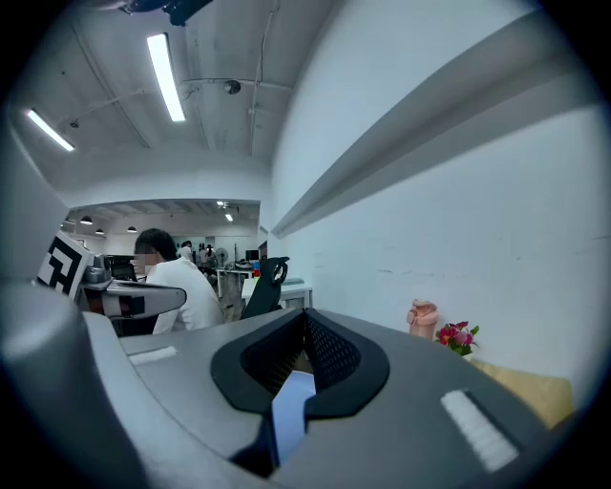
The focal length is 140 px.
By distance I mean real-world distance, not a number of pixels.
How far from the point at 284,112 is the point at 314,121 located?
4.852ft

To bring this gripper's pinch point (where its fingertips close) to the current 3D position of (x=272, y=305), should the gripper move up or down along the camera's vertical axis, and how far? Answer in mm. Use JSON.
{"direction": "down", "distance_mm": 221}

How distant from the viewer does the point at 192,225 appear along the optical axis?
4.706 metres

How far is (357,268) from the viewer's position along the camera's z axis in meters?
0.712

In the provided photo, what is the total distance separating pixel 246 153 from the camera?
275.6cm

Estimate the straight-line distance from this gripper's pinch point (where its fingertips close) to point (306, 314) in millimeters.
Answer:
12

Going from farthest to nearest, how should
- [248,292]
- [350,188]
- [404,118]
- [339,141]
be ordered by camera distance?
[248,292]
[350,188]
[339,141]
[404,118]

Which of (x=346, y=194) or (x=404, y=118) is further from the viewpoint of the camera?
(x=346, y=194)

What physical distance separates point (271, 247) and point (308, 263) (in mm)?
1577

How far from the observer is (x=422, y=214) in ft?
1.316

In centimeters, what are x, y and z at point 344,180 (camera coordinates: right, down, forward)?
(21.9, -33.9, 78.9)

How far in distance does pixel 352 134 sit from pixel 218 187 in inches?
111.03

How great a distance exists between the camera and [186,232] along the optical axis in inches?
181.38

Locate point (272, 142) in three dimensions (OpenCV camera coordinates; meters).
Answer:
(-0.654, -1.847, 2.411)

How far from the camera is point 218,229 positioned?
5053mm

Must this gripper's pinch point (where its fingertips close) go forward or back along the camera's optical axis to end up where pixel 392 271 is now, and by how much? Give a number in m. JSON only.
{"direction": "forward", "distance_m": 0.406}

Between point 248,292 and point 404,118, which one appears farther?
point 248,292

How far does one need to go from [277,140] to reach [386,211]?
7.877ft

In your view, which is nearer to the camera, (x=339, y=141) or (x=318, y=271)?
(x=339, y=141)

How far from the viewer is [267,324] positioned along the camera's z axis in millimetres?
79

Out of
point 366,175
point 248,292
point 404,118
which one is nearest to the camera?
point 404,118

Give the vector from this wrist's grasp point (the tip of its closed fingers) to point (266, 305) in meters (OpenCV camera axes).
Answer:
(-0.170, 0.242, 0.486)

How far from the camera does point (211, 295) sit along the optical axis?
634mm

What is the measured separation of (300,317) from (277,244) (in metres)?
2.662

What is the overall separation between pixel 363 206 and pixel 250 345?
0.722 meters

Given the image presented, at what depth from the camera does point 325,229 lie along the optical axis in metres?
1.044

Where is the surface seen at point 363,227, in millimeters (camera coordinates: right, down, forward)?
(280, -56, 679)
